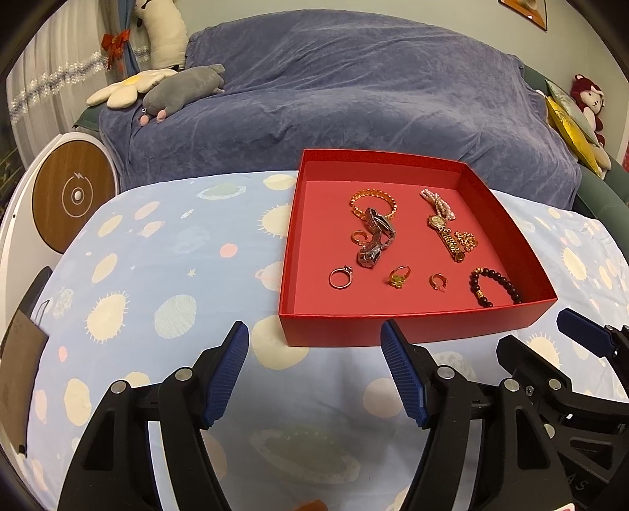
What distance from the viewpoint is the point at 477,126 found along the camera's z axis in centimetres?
64.6

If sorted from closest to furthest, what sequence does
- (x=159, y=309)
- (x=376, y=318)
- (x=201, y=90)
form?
(x=376, y=318) → (x=159, y=309) → (x=201, y=90)

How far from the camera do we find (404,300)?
0.202 m

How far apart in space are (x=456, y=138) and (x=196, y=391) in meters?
0.898

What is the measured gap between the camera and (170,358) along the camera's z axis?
166 mm

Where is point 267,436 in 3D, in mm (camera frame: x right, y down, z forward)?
(-32, 115, 132)

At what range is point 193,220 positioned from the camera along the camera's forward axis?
11.07 inches

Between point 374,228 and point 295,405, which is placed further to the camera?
point 374,228

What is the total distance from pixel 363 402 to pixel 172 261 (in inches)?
9.15

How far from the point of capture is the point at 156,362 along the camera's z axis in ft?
0.530

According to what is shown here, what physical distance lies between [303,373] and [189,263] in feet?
0.533

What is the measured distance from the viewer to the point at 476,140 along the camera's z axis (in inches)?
24.93

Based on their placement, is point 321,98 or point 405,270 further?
point 321,98

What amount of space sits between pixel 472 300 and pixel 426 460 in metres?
0.201

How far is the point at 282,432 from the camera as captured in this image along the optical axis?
0.134 m

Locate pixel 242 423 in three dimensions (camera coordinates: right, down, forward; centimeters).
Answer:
(-5.1, 10.9, 13.7)

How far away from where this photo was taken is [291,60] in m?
0.838
